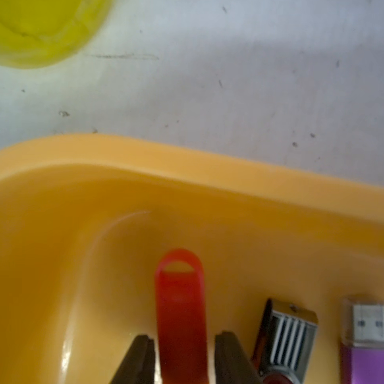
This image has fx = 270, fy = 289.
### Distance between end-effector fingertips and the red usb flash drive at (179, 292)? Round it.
About 2 centimetres.

